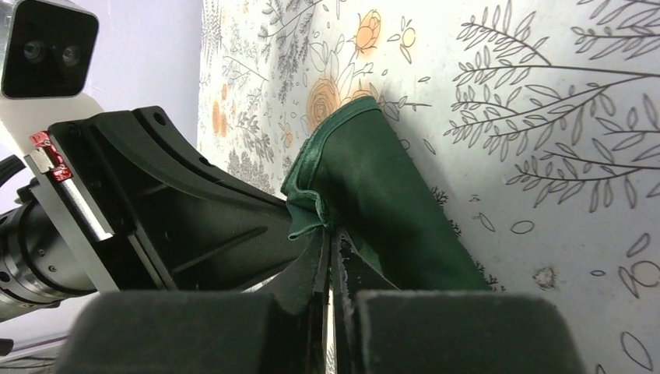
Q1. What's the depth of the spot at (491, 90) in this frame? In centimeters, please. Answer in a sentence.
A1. The camera is separated from the spot at (491, 90) by 10.9 centimeters.

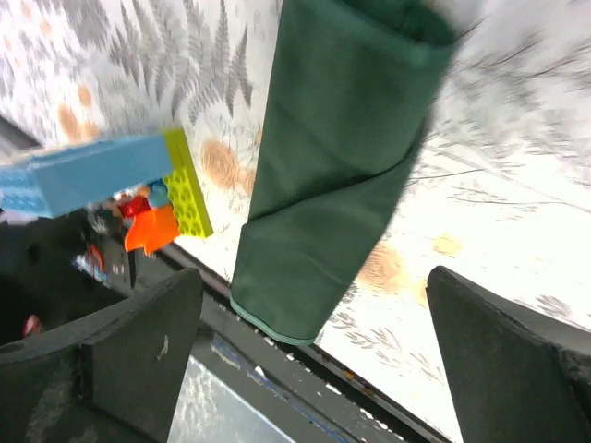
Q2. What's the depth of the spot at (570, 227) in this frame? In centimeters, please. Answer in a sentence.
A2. The camera is separated from the spot at (570, 227) by 18.9 centimeters.

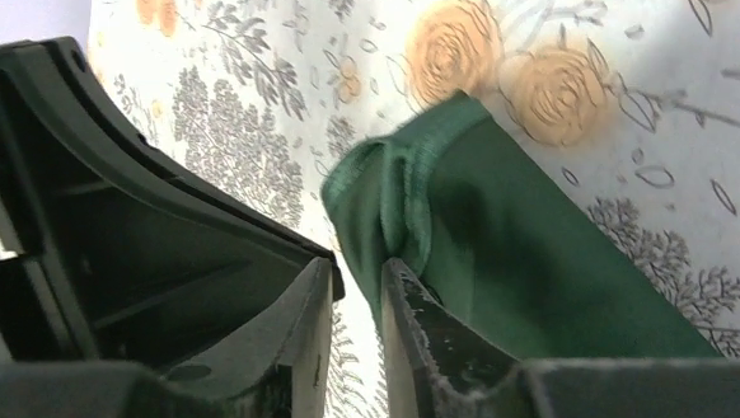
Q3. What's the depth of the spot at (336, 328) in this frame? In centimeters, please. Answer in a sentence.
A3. The camera is separated from the spot at (336, 328) by 24.4 centimeters.

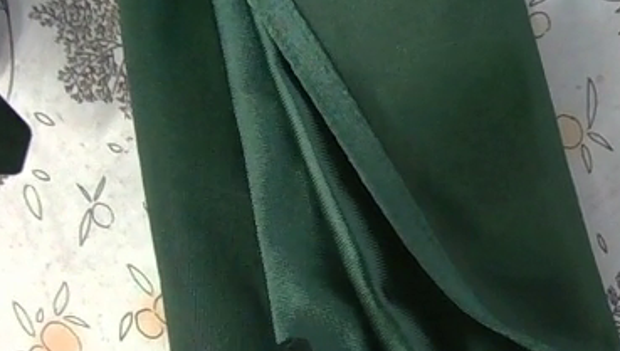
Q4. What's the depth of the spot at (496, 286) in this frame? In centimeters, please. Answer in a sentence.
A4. The camera is separated from the spot at (496, 286) by 16.1 centimeters.

